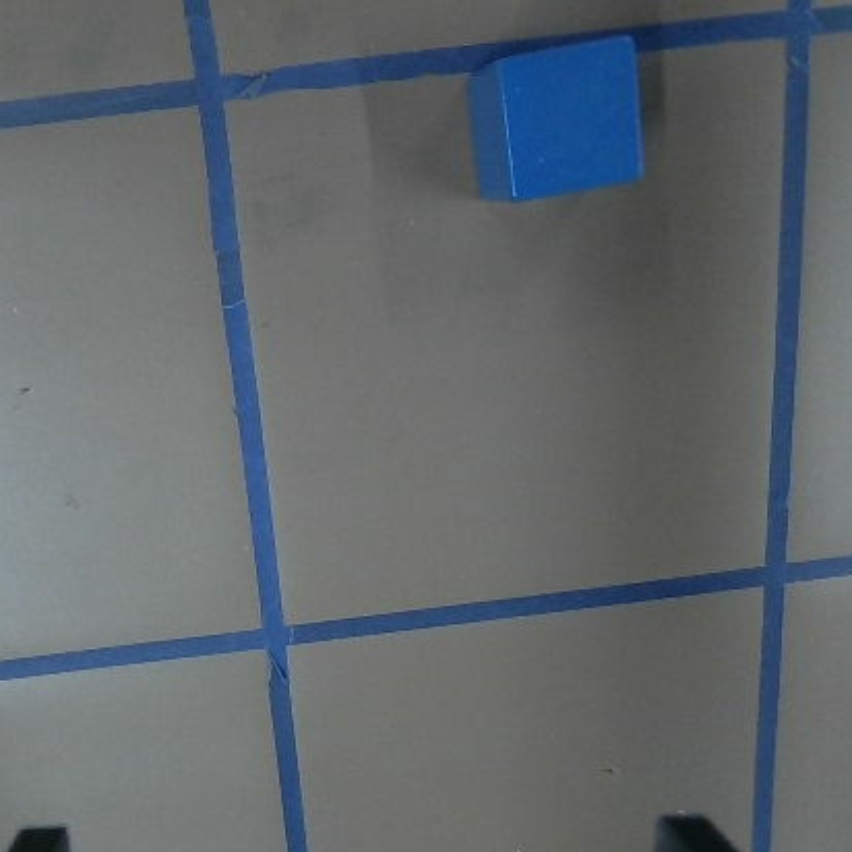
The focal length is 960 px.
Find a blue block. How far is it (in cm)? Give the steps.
Location: (555, 114)
Edge pixels: (474, 136), (637, 106)
Size in the image = sqrt((637 - 474)^2 + (136 - 106)^2) = 166 px
Real size: about 6.1 cm
Depth = focal length * real size / size in the image = 960 * 6.1 / 166 = 35.3 cm
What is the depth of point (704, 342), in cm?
41.9
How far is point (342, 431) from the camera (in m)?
0.42
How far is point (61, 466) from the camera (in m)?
0.42
